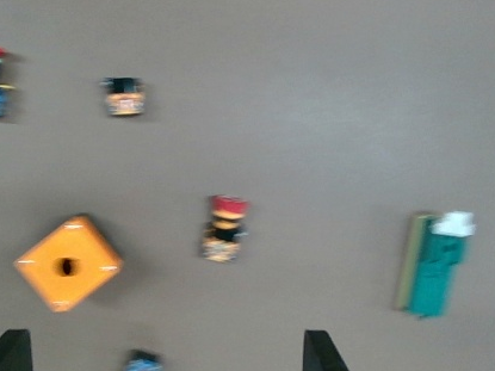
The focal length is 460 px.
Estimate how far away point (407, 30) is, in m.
0.544
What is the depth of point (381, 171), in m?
0.561
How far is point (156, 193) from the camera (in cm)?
55.1
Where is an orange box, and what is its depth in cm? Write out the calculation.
Location: (74, 260)
Edge pixels: (37, 290), (103, 238)
Span in the image = √((103 − 37)² + (290 − 238)²) = 84 px
Actual span ≈ 8.9 cm
Distance = focal length × actual span / span in the image = 460 × 8.9 / 84 = 48.7 cm
